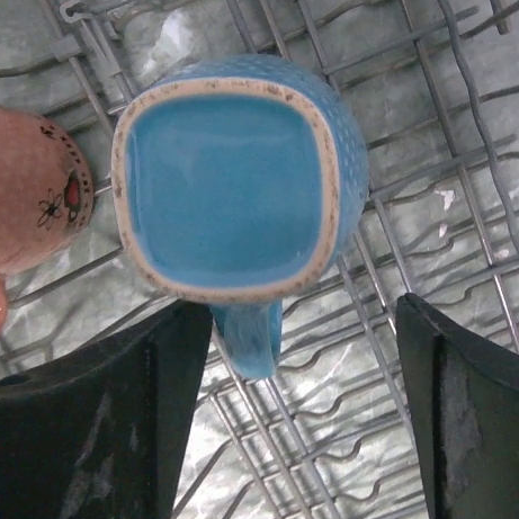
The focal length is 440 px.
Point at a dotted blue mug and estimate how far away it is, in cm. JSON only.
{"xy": [240, 169], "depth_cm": 9.8}
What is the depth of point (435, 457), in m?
0.100
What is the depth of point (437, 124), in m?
0.211
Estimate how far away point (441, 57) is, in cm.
20.5
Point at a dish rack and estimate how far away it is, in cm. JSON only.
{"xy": [285, 462], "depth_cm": 24.7}
